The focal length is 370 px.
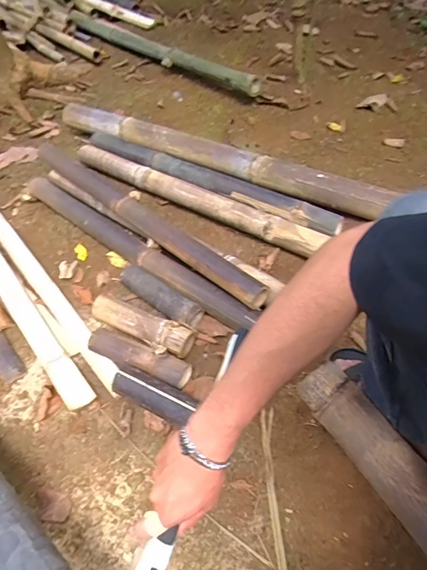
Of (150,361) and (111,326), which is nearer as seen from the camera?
(150,361)

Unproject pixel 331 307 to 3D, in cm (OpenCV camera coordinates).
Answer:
(10.6, 2.0, 33.5)

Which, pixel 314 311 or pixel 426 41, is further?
pixel 426 41

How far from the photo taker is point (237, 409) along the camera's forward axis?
1.246 ft

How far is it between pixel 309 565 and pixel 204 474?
1.140ft

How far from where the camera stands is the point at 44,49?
1.890 meters

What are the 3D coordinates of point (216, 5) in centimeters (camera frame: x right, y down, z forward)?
(1.5, -154.8, 206.9)

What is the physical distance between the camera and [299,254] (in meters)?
0.972

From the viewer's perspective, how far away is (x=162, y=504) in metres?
0.404

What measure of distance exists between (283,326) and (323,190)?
767 mm

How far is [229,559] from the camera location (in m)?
0.617

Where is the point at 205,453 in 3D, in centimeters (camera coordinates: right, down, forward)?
(-0.8, 17.6, 39.1)

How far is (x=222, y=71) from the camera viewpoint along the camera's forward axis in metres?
1.414

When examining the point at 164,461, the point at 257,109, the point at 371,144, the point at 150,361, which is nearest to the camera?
the point at 164,461

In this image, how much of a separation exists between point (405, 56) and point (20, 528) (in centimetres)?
185.8

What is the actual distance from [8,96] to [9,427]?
54.27 inches

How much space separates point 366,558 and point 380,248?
560 millimetres

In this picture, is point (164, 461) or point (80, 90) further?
point (80, 90)

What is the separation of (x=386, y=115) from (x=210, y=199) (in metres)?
0.733

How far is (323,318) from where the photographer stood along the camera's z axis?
1.115 feet

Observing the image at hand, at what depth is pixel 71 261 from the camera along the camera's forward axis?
1.051 metres

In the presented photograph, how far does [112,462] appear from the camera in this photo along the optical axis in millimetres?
723

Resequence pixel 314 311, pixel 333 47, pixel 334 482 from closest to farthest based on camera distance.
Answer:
pixel 314 311
pixel 334 482
pixel 333 47
